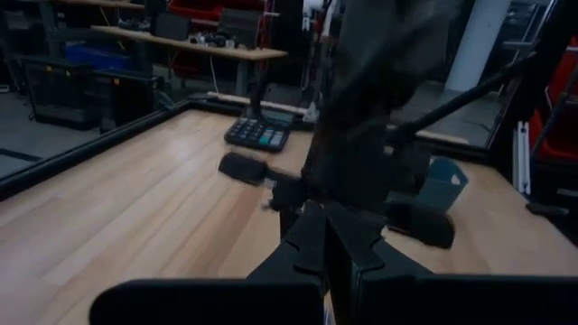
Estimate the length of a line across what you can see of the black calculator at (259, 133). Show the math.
True size ≈ 12.1 cm
Opposite edges: (227, 130), (287, 137)
Size in pixels = √((287 - 227)² + (137 - 130)²) = 60 px
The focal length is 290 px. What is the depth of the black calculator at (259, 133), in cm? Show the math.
Distance from the camera = focal length × true size / size in pixels = 290 × 12.1 / 60 = 58.5 cm
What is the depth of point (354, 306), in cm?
6.5
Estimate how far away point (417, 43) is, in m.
0.158
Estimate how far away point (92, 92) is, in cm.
245.4
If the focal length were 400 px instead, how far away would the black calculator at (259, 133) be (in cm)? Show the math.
Distance from the camera = focal length × true size / size in pixels = 400 × 12.1 / 60 = 80.7 cm
